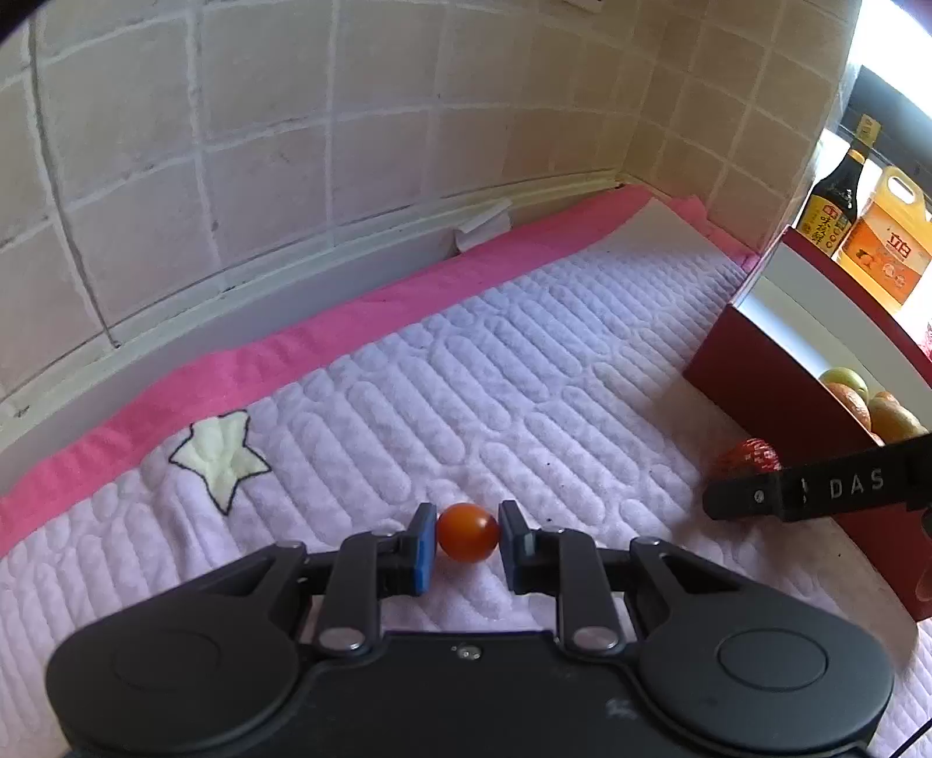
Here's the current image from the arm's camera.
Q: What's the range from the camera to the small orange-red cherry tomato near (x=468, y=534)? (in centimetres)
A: The small orange-red cherry tomato near (x=468, y=534) sits about 13.4 cm away.
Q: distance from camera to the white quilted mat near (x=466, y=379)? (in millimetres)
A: 219 mm, roughly.
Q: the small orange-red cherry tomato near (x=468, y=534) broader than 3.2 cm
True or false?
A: false
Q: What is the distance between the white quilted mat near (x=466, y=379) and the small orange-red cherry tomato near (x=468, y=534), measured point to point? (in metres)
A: Estimated: 0.101 m.
